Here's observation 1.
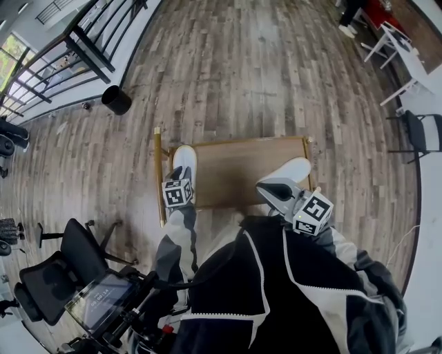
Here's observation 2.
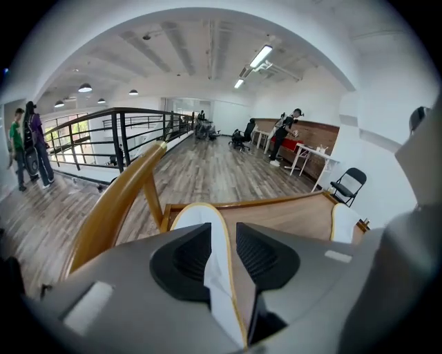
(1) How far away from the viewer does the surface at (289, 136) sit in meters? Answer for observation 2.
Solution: The z-distance from the camera to the surface at (289, 136) is 3.01 m.
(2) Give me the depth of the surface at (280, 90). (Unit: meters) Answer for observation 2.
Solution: The surface at (280, 90) lies at roughly 3.12 m from the camera.
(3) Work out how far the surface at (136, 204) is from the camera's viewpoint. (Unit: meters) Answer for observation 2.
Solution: The distance between the lens and the surface at (136, 204) is 0.94 m.
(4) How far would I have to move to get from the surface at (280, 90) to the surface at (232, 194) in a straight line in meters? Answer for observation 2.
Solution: Straight-line distance, the surface at (280, 90) to the surface at (232, 194): 4.44 m.
